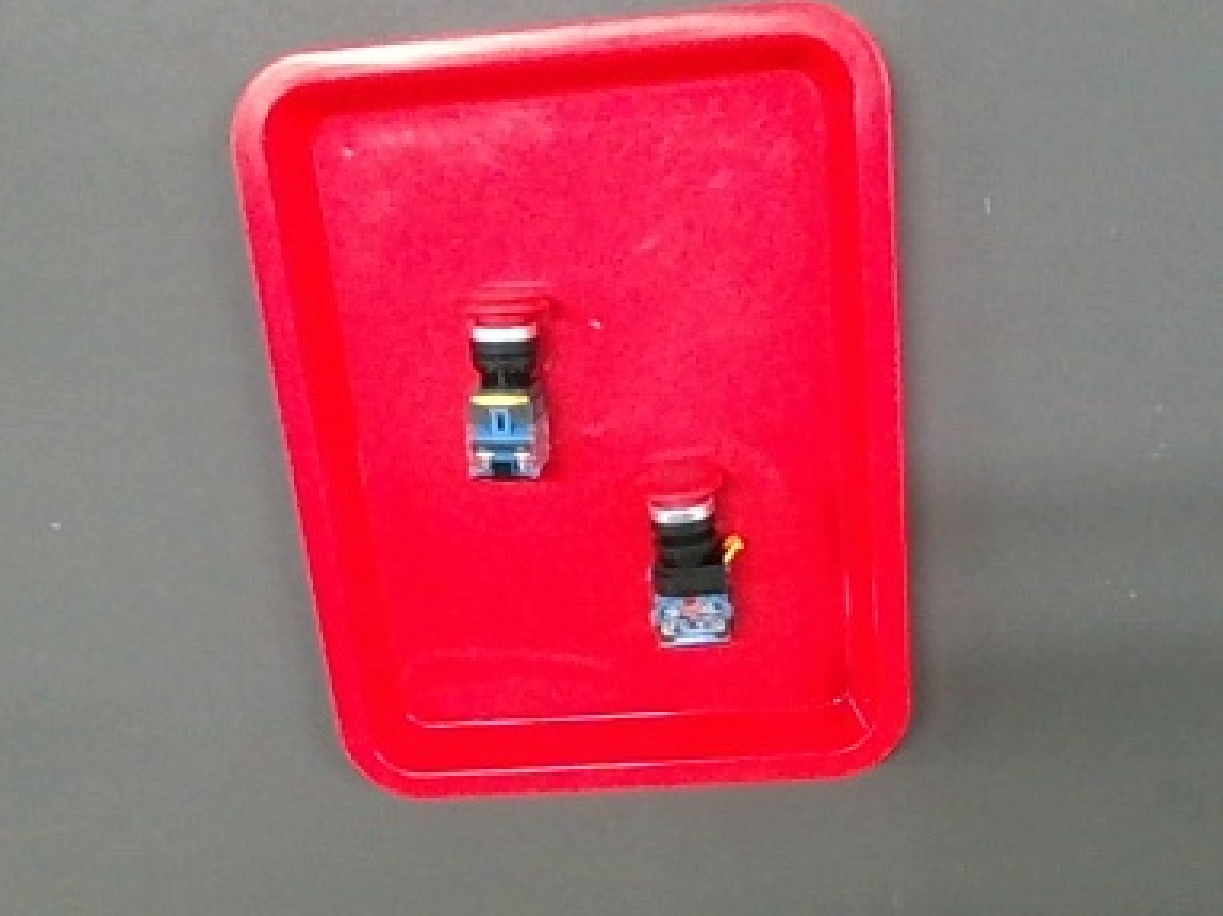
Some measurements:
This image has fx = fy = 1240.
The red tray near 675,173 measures 26.4 cm across.
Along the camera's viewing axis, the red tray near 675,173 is 51.8 cm out.
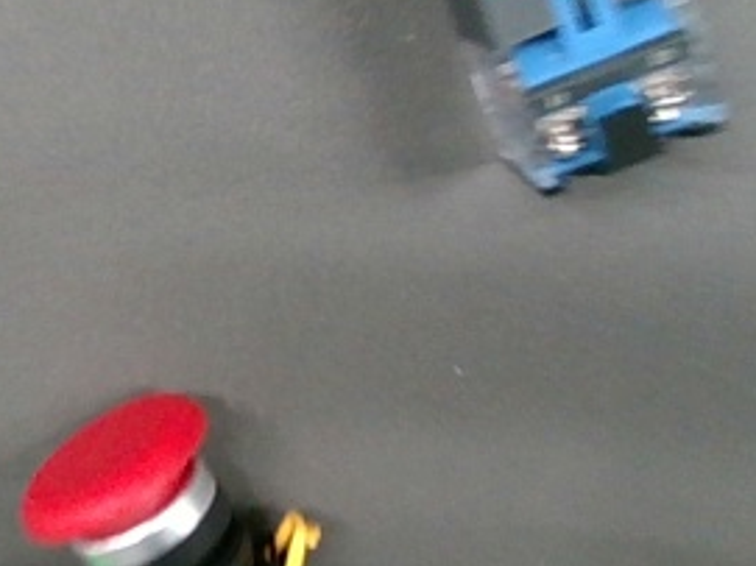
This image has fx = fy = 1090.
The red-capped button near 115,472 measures 3.7 cm across.
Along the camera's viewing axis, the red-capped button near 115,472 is 19.2 cm out.
